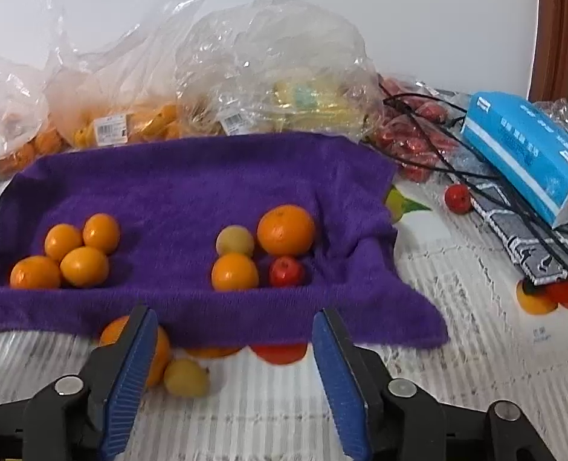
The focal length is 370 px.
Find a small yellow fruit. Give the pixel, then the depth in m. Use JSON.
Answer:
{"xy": [187, 375], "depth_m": 0.193}

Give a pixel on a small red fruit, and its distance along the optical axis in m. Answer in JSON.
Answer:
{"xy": [286, 270], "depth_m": 0.248}

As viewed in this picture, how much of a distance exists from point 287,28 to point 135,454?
0.293m

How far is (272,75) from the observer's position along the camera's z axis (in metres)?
0.334

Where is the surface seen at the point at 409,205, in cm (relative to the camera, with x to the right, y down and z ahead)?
(11.5, -2.2, 32.5)

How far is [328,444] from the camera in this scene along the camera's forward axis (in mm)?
179

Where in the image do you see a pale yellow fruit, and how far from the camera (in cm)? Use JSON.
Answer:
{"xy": [235, 242], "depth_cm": 26.5}

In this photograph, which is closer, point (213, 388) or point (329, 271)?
point (213, 388)

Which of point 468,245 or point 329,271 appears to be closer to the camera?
point 329,271

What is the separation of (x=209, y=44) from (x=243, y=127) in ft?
0.345

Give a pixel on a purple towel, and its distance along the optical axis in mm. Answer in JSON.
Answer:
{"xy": [167, 185], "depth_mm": 360}

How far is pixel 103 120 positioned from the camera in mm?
417

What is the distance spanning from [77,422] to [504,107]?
40.7cm

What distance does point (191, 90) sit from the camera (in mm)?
365

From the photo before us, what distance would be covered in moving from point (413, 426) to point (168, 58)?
39.8cm

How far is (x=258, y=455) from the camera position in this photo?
174 millimetres

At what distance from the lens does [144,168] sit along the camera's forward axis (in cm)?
36.9

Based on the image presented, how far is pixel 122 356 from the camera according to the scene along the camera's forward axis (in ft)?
0.274

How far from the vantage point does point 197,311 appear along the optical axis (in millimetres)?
215

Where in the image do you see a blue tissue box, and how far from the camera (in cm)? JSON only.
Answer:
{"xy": [535, 154], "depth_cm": 28.1}

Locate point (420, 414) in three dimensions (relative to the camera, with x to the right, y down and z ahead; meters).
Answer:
(0.031, 0.040, 0.071)

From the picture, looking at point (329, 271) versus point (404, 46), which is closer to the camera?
point (329, 271)
